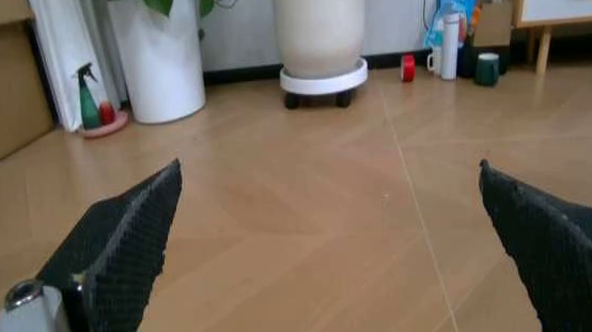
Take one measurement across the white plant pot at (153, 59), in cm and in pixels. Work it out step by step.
Real size ≈ 34.0 cm
Edges: (122, 64), (199, 52)
Size in pixels = √((199 - 122)² + (64 - 52)²) = 78 px
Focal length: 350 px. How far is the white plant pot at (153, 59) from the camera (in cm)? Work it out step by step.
Distance = focal length × real size / size in pixels = 350 × 34.0 / 78 = 152.6 cm
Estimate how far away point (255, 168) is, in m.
1.130
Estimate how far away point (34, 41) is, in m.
1.617
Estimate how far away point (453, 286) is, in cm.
65.4
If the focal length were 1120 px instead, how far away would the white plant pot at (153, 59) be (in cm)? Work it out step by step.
Distance = focal length × real size / size in pixels = 1120 × 34.0 / 78 = 488.2 cm
